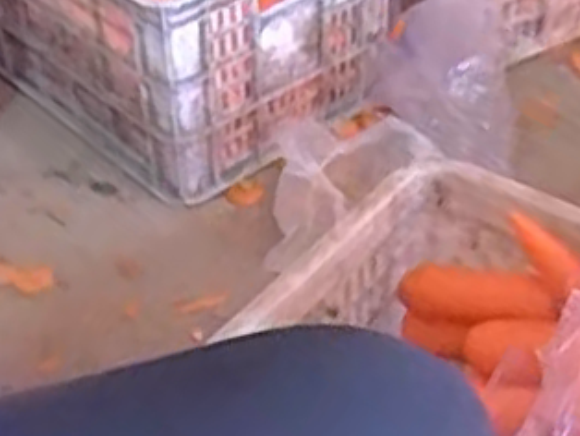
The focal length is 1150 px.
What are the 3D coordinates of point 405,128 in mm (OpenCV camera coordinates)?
(129, -100, 1293)

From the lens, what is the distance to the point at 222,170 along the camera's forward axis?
130.4 centimetres

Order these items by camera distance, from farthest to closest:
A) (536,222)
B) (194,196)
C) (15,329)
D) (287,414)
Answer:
(194,196), (15,329), (536,222), (287,414)

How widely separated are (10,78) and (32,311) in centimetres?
45.1

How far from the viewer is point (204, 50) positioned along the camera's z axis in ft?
3.952

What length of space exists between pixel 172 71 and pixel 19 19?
0.318m

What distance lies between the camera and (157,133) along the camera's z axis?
4.082ft

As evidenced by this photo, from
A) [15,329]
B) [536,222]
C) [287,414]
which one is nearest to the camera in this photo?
[287,414]

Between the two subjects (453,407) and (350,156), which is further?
(350,156)

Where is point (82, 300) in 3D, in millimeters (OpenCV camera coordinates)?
(-214, 85, 1181)

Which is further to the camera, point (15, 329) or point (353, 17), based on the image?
point (353, 17)

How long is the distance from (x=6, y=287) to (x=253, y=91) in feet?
1.126

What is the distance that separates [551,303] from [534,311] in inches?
0.54

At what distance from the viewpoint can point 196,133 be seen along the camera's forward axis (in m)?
1.241

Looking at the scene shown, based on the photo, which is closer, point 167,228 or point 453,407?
point 453,407

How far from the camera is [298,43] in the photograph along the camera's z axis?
1.302m

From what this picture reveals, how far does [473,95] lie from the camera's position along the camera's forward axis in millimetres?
1222

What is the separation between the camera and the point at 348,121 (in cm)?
137.4

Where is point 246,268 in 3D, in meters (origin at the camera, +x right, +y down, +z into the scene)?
(-0.046, 0.053, 1.208)

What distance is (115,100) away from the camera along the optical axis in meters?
1.285

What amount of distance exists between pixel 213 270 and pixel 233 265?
0.023 m

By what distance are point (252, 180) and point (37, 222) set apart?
247mm

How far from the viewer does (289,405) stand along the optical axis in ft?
1.458
